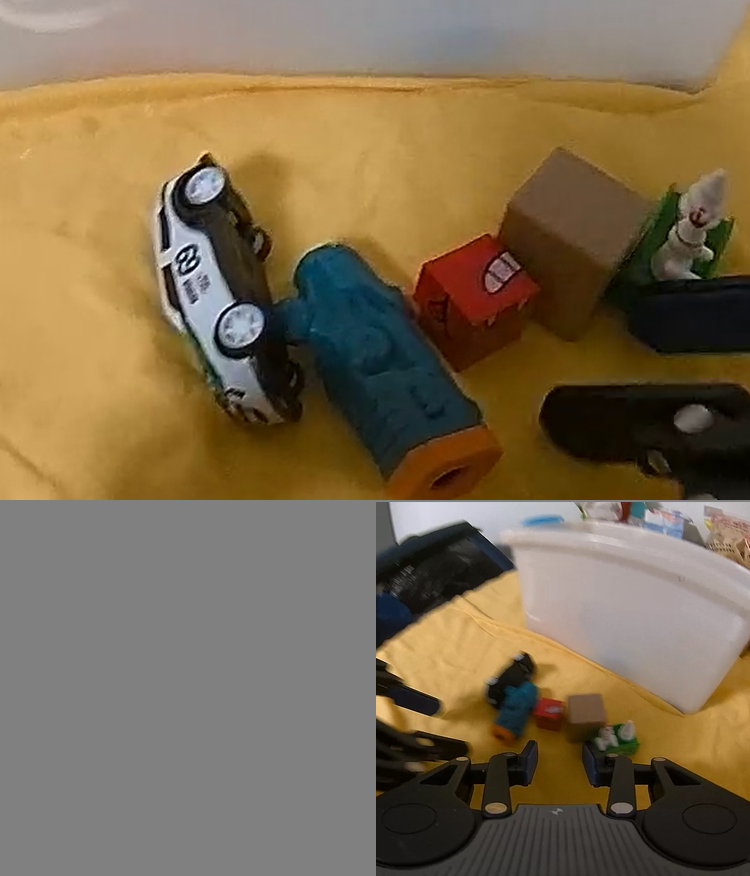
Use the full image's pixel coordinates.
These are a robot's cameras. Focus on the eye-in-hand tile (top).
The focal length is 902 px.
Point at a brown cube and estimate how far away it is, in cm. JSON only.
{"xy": [575, 239], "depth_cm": 19.2}
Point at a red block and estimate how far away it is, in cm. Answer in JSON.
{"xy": [479, 300], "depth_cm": 19.3}
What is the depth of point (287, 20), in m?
0.23
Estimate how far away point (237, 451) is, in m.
0.19
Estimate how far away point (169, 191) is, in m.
0.20
